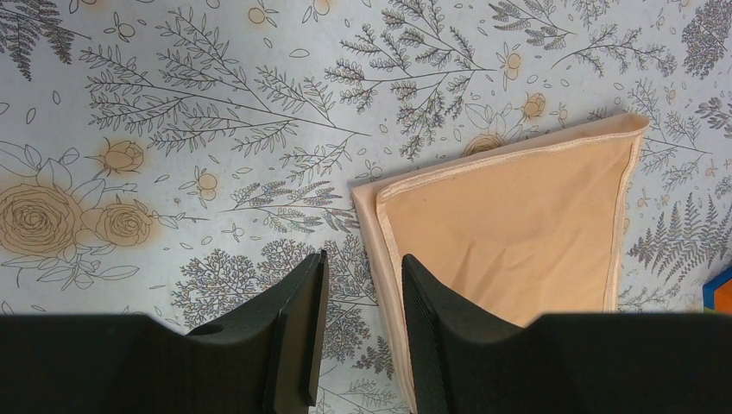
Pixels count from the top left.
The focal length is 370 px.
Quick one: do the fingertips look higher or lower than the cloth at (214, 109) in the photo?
In the photo, the fingertips appear lower than the cloth at (214, 109).
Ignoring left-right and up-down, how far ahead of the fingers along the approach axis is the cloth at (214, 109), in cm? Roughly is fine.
The cloth at (214, 109): 10 centimeters.
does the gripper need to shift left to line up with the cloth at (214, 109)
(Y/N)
Y.
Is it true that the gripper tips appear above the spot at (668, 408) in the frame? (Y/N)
Y.
